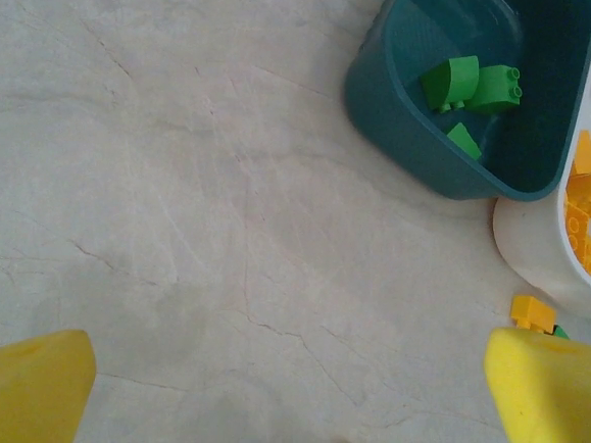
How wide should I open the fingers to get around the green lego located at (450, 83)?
About 3.9 centimetres
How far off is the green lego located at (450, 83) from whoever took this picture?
About 29.5 centimetres
